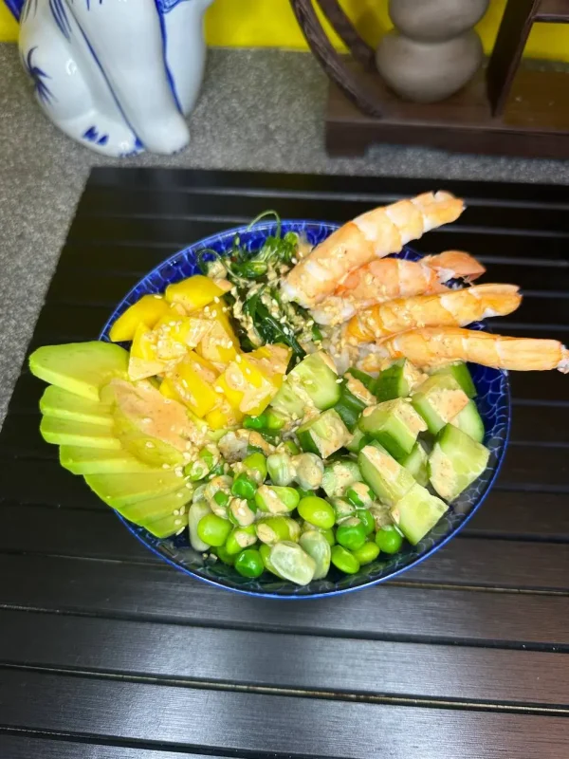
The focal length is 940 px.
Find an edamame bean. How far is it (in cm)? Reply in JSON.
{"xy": [292, 563], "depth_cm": 33.8}
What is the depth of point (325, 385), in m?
0.37
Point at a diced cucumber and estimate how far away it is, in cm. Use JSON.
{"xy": [455, 462], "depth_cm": 35.3}
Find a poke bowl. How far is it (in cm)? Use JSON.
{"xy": [384, 562], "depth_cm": 34.7}
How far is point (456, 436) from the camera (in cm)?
35.6
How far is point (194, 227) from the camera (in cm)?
50.0
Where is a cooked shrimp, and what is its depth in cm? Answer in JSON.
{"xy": [367, 243], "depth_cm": 39.0}
